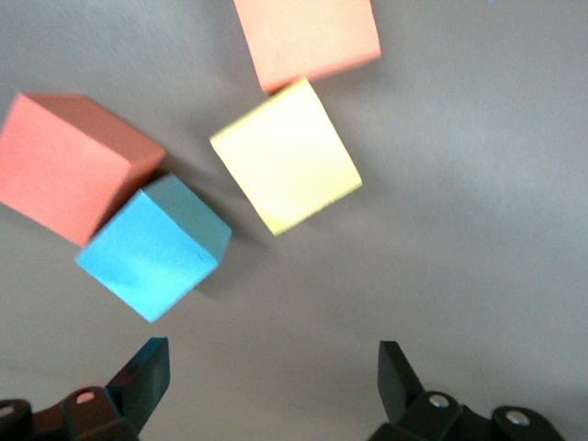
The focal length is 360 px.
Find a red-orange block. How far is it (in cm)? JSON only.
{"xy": [73, 165], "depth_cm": 18.8}
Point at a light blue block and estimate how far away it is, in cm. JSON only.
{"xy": [153, 245], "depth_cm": 20.5}
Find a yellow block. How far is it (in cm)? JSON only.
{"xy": [286, 156], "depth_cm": 19.0}
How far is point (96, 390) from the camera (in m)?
0.107
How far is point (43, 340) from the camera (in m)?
0.289
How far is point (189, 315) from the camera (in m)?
0.287
